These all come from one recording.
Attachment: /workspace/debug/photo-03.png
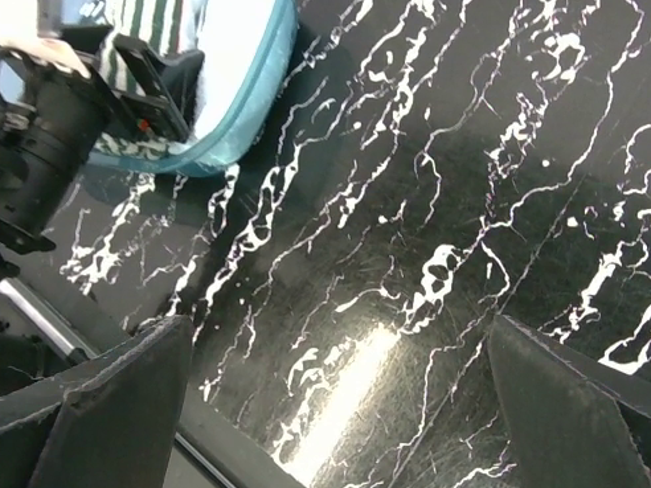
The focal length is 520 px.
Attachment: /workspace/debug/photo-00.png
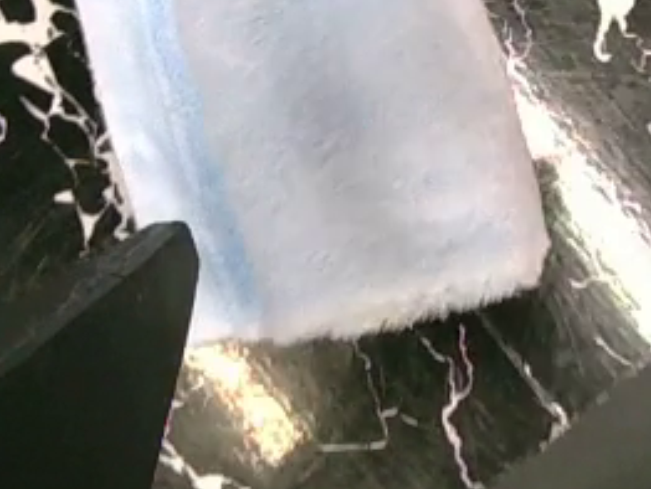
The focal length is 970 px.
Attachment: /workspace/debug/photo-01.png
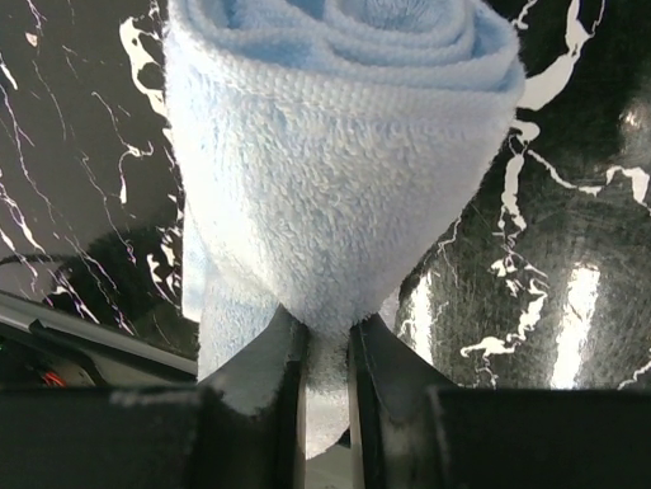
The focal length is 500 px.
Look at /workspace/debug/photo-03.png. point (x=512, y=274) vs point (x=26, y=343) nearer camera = point (x=512, y=274)
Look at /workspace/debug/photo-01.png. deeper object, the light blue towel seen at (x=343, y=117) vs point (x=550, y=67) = point (x=550, y=67)
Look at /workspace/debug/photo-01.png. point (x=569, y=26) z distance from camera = 11 cm
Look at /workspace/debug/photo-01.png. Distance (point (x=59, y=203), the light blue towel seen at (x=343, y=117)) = 24 cm
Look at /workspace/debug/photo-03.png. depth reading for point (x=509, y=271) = 35 cm
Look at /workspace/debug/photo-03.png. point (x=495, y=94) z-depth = 40 cm
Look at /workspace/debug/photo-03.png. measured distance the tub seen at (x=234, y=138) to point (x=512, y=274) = 24 cm
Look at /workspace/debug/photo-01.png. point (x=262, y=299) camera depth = 12 cm
